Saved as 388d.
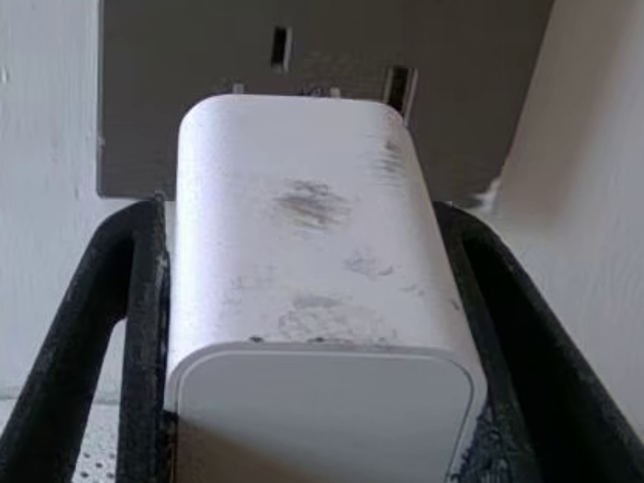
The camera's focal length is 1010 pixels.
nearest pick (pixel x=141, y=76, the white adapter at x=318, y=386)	white adapter at x=318, y=386
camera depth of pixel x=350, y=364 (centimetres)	8
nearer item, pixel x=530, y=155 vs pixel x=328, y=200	pixel x=328, y=200
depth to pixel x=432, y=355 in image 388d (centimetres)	8
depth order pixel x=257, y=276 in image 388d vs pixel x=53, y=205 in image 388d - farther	pixel x=53, y=205 in image 388d
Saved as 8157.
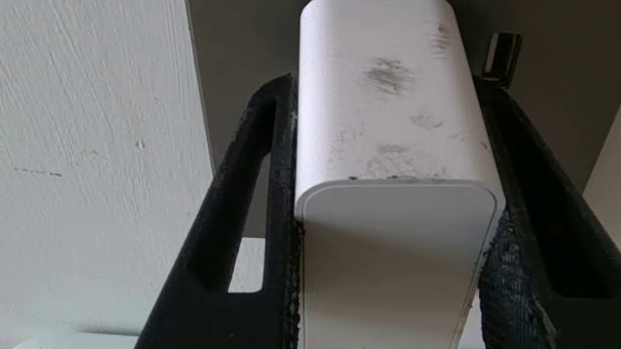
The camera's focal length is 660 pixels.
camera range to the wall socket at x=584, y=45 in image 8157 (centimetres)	12
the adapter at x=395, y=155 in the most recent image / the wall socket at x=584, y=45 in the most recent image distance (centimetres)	5
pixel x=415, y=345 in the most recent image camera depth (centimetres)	12
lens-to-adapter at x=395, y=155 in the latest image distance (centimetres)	9
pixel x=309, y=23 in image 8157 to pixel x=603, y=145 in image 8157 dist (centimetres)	7
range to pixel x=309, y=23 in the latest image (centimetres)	11
